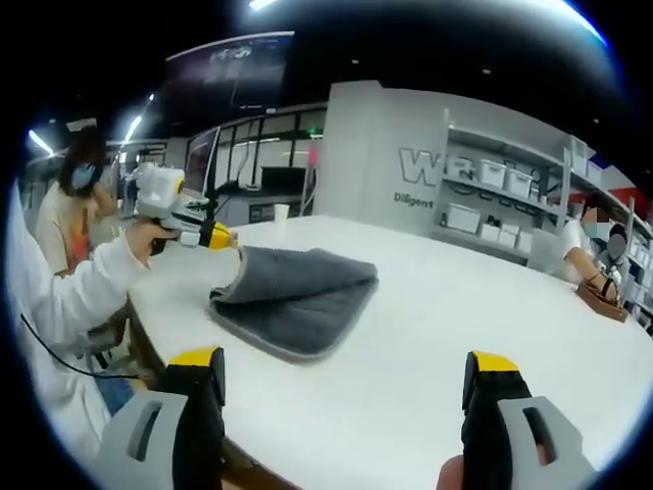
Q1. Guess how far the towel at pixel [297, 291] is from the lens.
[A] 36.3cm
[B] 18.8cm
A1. [A] 36.3cm

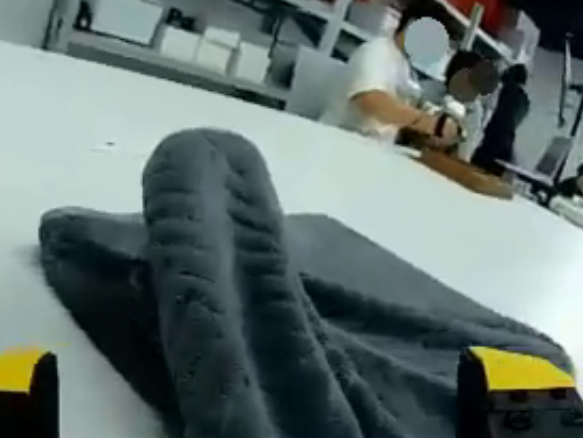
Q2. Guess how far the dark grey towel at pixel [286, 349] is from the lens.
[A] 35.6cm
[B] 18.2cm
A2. [B] 18.2cm

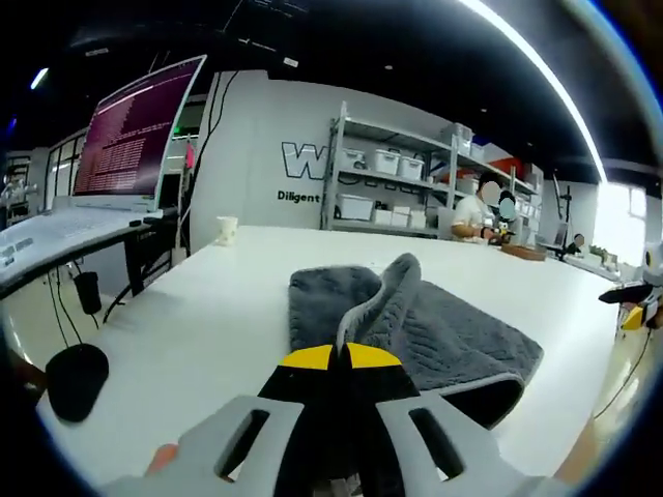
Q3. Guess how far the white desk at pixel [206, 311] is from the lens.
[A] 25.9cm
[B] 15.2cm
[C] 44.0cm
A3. [A] 25.9cm

